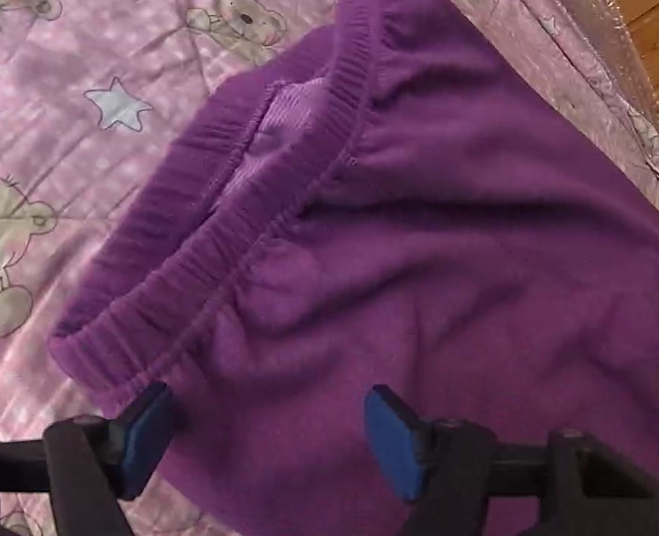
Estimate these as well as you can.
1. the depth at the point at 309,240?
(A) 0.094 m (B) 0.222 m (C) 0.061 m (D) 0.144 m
(B)
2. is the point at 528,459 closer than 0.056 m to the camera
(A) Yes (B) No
(B)
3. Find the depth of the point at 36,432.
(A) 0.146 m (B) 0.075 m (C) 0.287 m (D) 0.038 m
(A)
